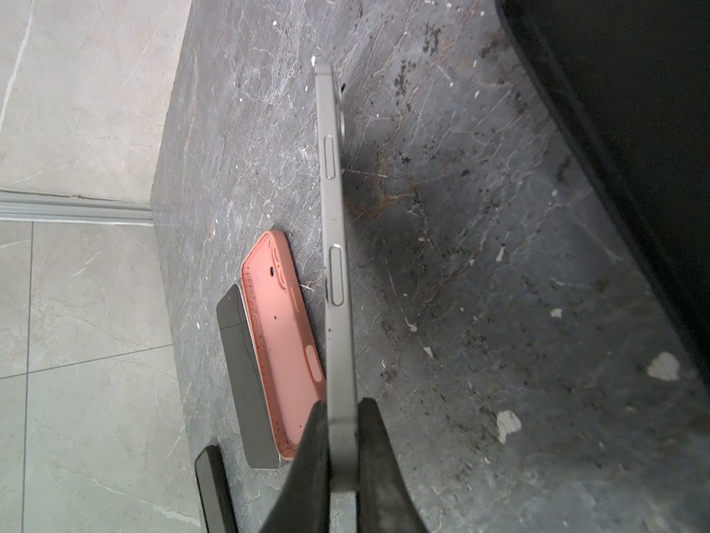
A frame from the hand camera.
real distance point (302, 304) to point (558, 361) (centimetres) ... 14.7
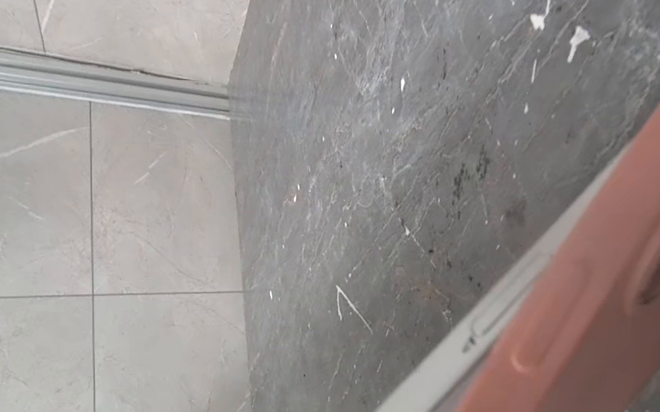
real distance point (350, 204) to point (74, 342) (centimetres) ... 51.2
